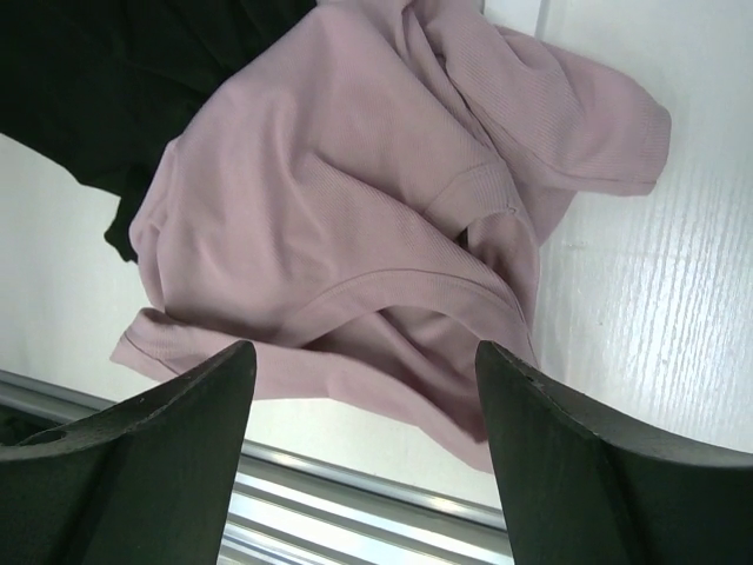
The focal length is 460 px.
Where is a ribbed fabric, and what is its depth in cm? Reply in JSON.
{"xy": [398, 128], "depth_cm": 25.1}
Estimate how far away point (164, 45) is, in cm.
28.6
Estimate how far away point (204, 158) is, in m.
0.270
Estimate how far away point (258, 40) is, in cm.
27.8
